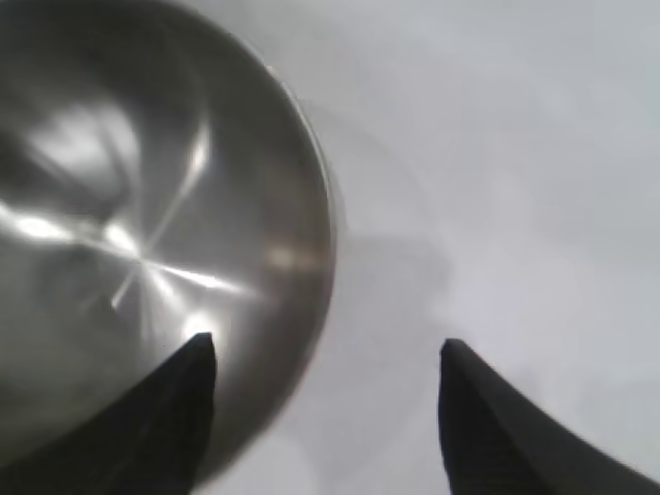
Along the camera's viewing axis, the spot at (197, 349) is 111mm out.
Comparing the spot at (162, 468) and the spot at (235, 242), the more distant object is the spot at (235, 242).
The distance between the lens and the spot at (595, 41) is 300mm.
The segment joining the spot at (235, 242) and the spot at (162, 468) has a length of 208mm.
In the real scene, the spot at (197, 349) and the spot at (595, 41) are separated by 290mm, point to point.
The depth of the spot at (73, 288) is 295mm.
